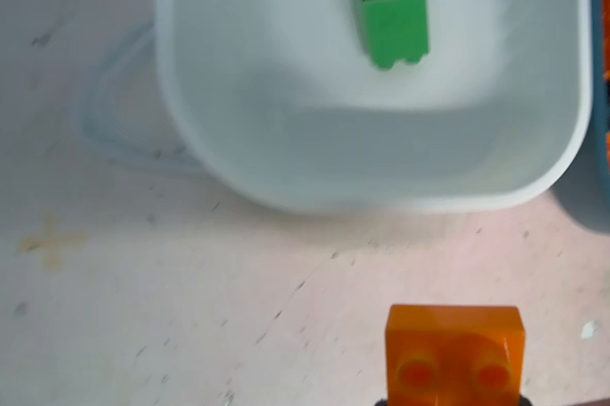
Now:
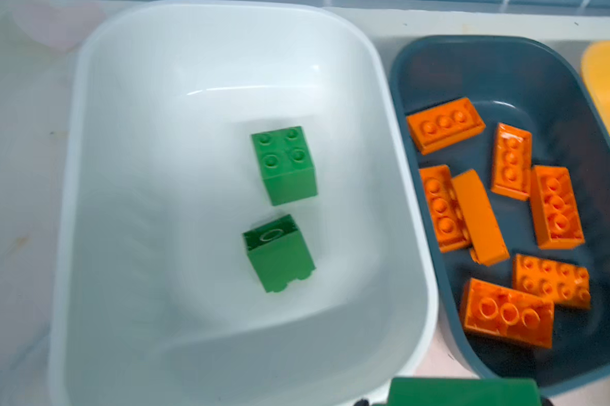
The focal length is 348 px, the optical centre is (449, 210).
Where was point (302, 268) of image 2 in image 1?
[414, 47]
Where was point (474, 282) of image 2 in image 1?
hidden
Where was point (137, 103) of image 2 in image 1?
out of view
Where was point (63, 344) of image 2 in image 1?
[167, 28]
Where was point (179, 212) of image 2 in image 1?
out of view
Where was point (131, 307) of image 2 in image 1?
[226, 32]
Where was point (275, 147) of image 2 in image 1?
out of view
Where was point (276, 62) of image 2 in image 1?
out of view
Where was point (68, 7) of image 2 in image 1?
out of view
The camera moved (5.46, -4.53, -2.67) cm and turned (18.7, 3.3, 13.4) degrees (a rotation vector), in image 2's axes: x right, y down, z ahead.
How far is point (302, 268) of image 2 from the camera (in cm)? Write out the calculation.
In image 1: (414, 47)
Lens distortion: small, but non-square pixels can throw off triangulation
Depth by eye ≈ 22.0 cm
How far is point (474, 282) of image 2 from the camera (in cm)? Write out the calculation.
In image 1: hidden, so can't triangulate
Depth by eye ≈ 24.3 cm
